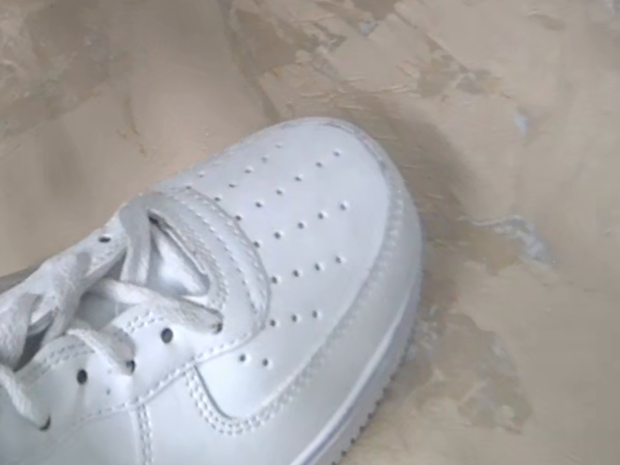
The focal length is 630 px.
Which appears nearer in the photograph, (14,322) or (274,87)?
(14,322)

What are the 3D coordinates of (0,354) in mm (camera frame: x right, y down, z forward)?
(-79, 30, 148)

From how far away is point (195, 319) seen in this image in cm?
16.7

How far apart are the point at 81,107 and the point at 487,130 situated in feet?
0.580

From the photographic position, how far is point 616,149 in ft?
0.894

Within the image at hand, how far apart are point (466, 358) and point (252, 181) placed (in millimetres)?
95

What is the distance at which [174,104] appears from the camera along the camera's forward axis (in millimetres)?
287

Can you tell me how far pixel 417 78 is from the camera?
0.289 m

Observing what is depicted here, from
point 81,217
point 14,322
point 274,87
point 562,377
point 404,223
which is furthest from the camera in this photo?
point 274,87

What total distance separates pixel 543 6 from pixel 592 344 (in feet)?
0.460

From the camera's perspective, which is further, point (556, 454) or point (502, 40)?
point (502, 40)

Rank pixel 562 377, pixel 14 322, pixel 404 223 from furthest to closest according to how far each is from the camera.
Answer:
pixel 562 377, pixel 404 223, pixel 14 322

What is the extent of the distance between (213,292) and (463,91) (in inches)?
6.26

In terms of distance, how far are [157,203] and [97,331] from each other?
1.77 inches

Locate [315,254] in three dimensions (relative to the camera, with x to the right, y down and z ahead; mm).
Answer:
(0, 6, 191)

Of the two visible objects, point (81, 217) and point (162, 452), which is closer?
point (162, 452)

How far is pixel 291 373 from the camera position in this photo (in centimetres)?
18.3

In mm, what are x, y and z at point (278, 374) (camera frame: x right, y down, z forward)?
(-10, 37, 180)

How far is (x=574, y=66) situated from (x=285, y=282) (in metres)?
0.170

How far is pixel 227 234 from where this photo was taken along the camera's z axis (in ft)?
0.599

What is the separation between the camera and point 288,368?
0.597 ft

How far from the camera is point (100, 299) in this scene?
167mm

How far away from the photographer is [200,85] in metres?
0.291
